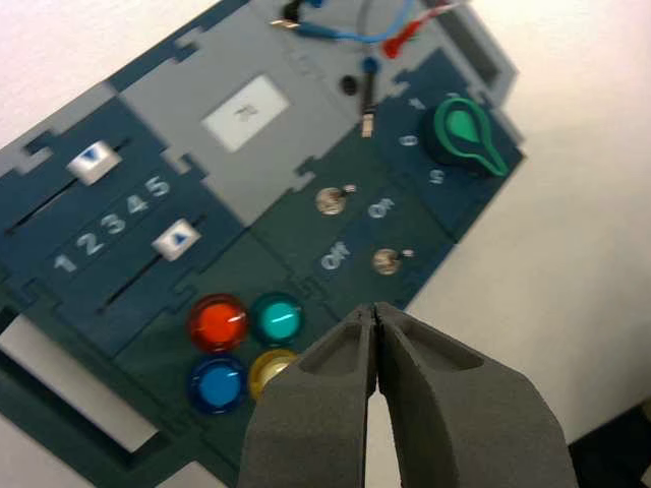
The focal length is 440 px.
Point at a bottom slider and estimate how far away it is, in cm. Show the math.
Pixel: (178, 241)
Endpoints: (161, 254), (190, 225)
Span in the image = √((190 − 161)² + (254 − 225)²) = 41 px
Actual span ≈ 2.1 cm
Distance = focal length × actual span / span in the image = 440 × 2.1 / 41 = 22.5 cm
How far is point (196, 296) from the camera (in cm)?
24.4
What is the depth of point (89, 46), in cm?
30.1
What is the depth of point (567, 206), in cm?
48.0
